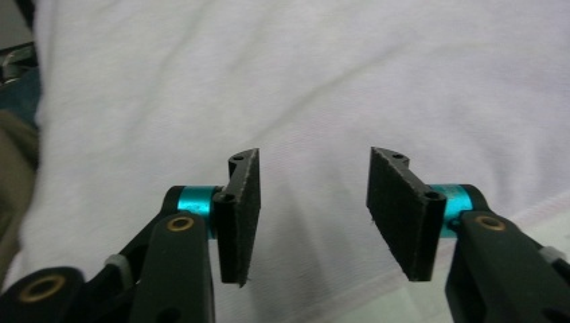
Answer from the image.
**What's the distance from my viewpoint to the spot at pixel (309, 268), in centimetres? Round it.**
12 cm

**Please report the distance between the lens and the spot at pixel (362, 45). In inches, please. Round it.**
7 in

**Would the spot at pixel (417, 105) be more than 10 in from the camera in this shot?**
no

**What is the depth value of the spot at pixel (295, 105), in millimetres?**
160 mm

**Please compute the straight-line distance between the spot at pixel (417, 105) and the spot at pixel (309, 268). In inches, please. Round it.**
4 in

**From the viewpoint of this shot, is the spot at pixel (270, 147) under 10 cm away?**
no

